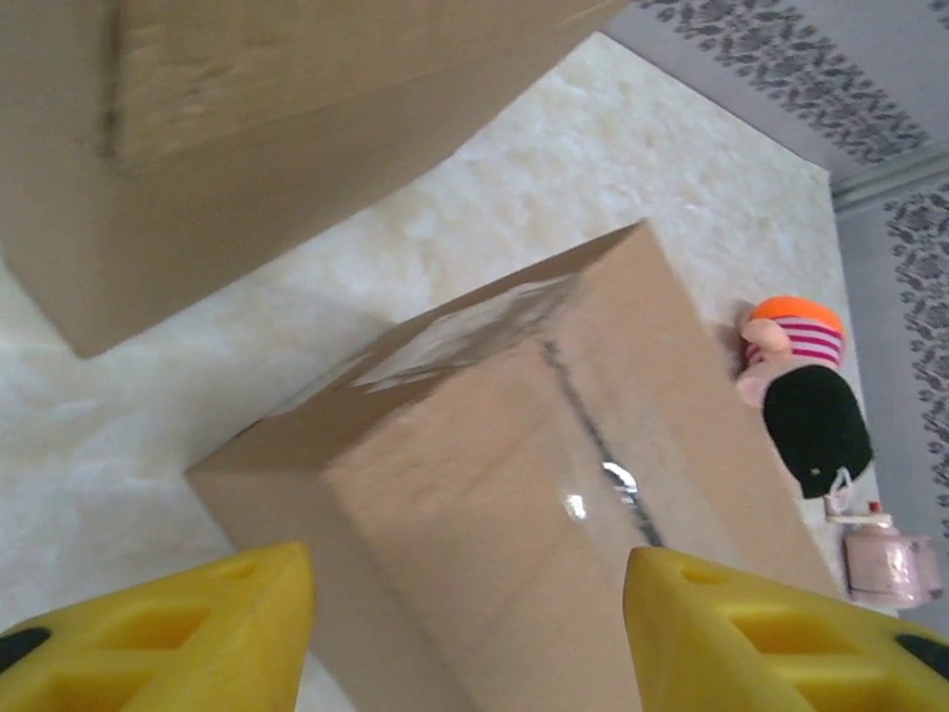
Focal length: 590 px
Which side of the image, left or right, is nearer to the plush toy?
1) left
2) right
2
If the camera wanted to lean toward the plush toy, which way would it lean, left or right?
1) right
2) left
1
